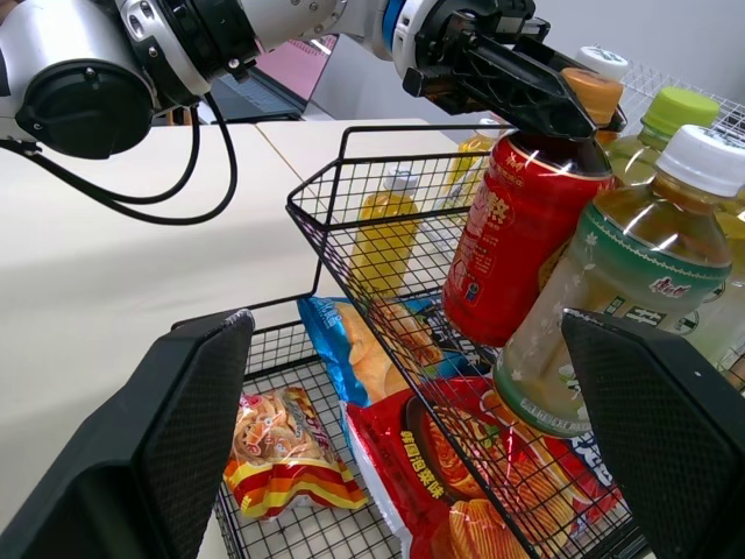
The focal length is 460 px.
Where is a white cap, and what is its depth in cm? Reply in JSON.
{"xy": [704, 157], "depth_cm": 15.1}
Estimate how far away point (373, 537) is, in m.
0.31
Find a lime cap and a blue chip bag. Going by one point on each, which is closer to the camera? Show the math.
Lime cap: pixel (676, 107), depth ≈ 20.4 cm
Blue chip bag: pixel (361, 367), depth ≈ 34.1 cm
Comparison: 20.4 < 34.1
Closer: lime cap
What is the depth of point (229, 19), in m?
0.24
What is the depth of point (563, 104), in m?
0.19
